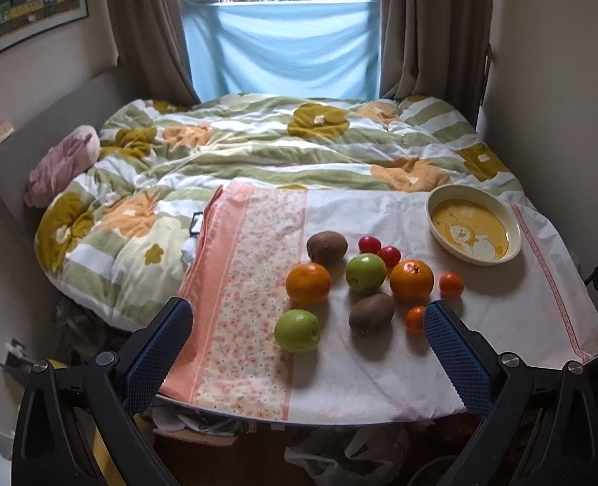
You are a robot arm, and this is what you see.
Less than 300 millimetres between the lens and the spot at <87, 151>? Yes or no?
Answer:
no
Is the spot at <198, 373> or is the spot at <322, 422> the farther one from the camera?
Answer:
The spot at <198, 373> is further away.
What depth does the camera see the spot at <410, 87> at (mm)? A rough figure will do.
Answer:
I'd say 1129 millimetres.
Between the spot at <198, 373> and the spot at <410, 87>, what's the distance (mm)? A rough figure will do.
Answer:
1429 millimetres
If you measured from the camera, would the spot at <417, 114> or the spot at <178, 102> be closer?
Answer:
the spot at <417, 114>
